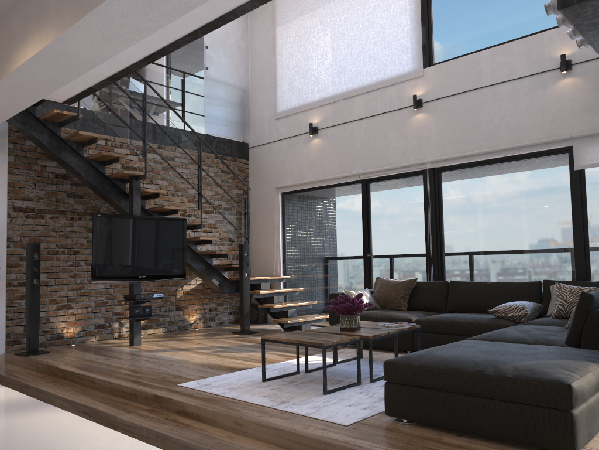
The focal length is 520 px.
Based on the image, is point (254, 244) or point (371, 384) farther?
point (254, 244)

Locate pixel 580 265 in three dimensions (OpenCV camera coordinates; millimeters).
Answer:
(2836, 324, 5233)

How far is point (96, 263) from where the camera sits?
5.64 metres

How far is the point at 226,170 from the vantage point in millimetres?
8265

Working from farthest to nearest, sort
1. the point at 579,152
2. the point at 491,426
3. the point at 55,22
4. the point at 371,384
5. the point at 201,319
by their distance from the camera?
the point at 201,319
the point at 579,152
the point at 371,384
the point at 55,22
the point at 491,426

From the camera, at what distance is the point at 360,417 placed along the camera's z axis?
301cm

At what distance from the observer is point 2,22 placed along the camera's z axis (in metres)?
3.61

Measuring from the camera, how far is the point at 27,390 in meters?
4.60

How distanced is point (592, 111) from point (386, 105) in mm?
2469

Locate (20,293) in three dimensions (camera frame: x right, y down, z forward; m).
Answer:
(-3.19, 0.69, 5.93)

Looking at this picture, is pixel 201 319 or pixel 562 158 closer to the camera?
pixel 562 158

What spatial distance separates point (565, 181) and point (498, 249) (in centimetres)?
99

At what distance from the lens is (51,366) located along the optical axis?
494 cm

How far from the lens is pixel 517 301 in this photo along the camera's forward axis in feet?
16.6

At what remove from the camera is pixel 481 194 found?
5.99 metres

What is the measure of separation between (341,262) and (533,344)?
4.17m

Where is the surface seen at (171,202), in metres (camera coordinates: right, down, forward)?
(-1.85, -0.44, 7.48)

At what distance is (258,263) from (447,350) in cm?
559

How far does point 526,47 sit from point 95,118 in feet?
17.2

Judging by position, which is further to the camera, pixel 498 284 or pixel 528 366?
pixel 498 284

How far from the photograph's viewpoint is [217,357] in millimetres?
5190

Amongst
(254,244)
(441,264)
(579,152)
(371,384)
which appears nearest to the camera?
(371,384)

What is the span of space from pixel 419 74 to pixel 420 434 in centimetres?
491
